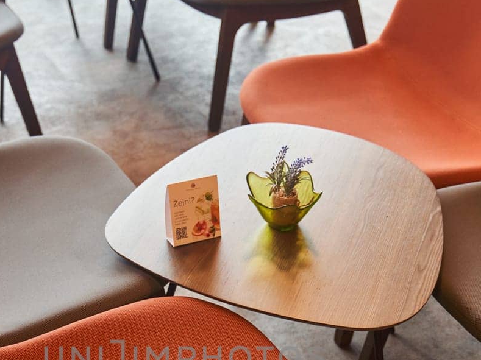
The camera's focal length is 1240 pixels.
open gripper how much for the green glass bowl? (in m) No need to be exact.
0.1m.
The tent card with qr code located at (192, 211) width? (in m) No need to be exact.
0.1m.
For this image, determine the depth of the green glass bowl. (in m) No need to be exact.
2.2m.
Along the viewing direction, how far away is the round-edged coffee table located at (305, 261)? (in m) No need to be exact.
2.1m.
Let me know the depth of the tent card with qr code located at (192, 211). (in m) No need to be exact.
2.1m.
